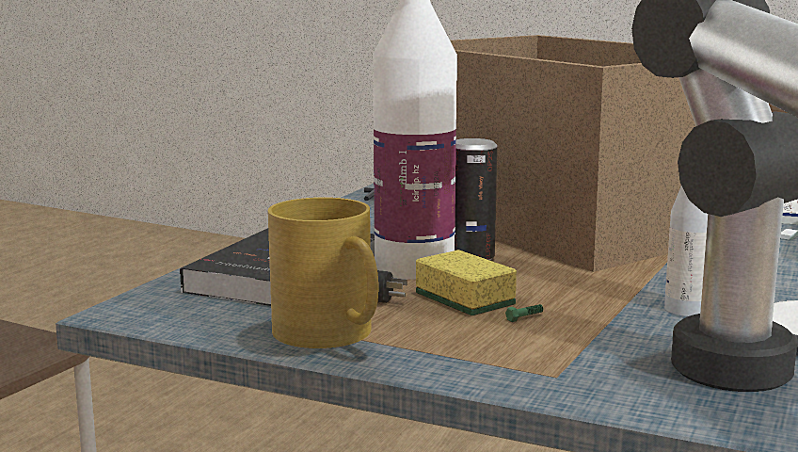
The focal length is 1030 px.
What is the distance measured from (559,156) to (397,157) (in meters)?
0.192

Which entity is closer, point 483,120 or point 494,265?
point 494,265

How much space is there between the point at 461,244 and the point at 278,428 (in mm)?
1590

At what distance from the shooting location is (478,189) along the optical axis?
3.682ft

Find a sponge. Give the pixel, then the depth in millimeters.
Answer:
(466, 282), 981 millimeters

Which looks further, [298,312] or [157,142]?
[157,142]

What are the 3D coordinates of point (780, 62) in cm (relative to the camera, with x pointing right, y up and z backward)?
(25.1, 10.7, -67.8)

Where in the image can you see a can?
(475, 197)

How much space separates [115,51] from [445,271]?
380.5cm

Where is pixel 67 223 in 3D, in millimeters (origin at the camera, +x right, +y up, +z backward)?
(-1484, 11, -4613)

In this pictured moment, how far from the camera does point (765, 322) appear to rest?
0.820m

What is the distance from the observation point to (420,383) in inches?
32.64

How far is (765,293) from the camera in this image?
0.812 m

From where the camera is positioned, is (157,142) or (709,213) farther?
(157,142)

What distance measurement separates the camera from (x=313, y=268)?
88.4cm

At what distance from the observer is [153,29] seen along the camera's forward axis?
4362 mm

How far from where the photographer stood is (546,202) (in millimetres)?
1164

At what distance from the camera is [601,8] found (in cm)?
340.8

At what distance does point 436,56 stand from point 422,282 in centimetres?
22.7
